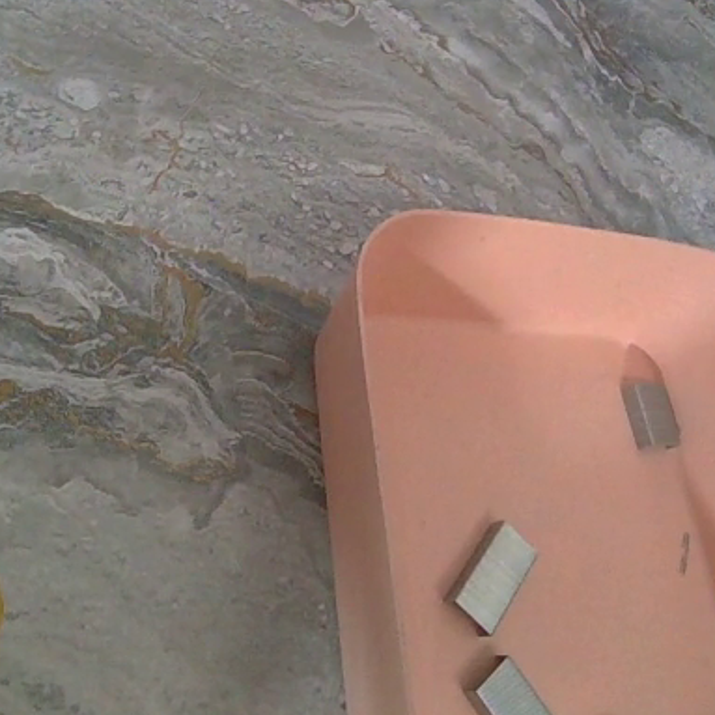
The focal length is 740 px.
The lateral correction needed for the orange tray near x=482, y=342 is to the right.
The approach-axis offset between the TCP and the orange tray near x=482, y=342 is twelve centimetres.
